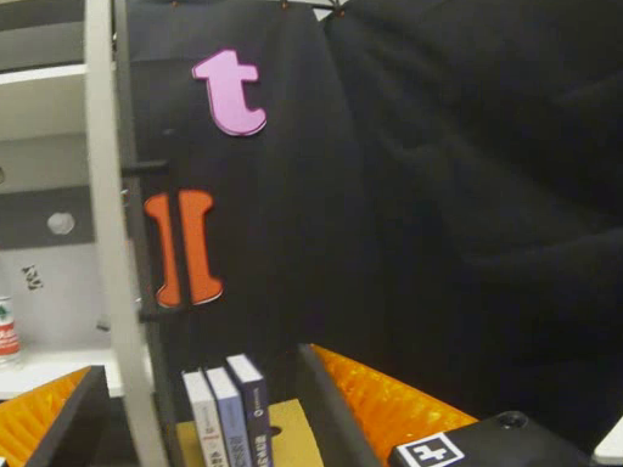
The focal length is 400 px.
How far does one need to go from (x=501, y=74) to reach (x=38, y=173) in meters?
1.011

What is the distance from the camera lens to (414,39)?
2.970 ft

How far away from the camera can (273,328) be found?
99.0cm

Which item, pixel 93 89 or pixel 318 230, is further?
pixel 318 230

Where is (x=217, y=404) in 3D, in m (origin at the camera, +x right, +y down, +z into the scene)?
(-0.132, 0.322, 0.568)

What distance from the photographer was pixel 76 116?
0.508 metres

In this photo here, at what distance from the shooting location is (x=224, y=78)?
94.1 cm

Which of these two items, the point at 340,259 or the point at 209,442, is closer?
the point at 209,442

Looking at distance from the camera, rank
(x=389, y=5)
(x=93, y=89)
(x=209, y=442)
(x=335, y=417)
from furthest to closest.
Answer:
(x=389, y=5) → (x=209, y=442) → (x=93, y=89) → (x=335, y=417)

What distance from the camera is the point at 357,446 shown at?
8.7cm

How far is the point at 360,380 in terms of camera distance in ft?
0.408

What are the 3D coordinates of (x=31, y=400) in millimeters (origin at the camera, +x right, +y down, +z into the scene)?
(-84, 67, 91)

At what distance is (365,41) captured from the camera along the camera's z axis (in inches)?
41.40

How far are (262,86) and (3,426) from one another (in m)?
1.065

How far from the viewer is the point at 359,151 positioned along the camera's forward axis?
1.111m

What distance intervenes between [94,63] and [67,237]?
0.547 m

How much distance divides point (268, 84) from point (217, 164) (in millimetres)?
315

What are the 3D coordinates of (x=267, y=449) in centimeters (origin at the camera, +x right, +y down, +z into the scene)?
(-4.8, 47.8, 64.9)

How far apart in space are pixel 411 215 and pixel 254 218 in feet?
1.413

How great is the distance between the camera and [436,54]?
86.5 centimetres

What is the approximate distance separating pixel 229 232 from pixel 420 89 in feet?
2.169

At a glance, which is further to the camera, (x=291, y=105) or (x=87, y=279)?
(x=291, y=105)

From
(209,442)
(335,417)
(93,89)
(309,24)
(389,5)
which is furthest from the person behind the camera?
(309,24)
